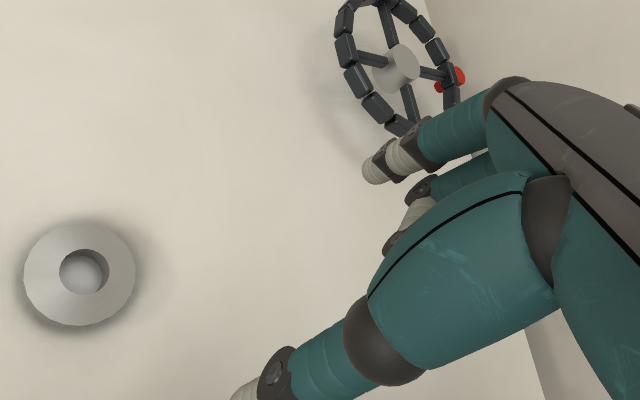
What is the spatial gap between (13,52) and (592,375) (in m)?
0.685

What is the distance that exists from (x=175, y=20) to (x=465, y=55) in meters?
0.501

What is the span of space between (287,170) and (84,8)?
0.181 metres

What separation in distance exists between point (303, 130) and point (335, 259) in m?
0.114

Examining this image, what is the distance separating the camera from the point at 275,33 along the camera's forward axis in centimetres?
42.9

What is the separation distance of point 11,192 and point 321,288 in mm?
215

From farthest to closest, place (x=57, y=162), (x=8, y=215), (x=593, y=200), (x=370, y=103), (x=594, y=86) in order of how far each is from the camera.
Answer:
(x=594, y=86), (x=370, y=103), (x=57, y=162), (x=8, y=215), (x=593, y=200)

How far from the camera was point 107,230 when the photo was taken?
0.904ft

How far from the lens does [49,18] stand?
306 mm

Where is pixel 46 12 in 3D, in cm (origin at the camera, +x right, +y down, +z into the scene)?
(-17.5, -12.0, 30.6)

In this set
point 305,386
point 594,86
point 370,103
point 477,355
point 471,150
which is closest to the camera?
point 305,386

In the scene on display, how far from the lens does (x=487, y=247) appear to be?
74 millimetres

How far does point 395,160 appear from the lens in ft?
0.527

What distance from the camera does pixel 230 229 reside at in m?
0.339

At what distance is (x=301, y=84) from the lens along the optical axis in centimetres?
42.9

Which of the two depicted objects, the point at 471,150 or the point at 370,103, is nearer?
the point at 471,150

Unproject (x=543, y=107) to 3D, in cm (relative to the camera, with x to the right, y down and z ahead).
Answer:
(4.2, -1.7, 9.0)

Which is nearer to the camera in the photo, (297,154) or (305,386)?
(305,386)

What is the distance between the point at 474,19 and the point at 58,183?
0.640m

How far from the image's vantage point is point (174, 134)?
335mm

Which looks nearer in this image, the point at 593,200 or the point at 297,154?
the point at 593,200

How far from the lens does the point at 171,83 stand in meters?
0.347

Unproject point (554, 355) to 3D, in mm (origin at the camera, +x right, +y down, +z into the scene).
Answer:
(312, 207, 637)
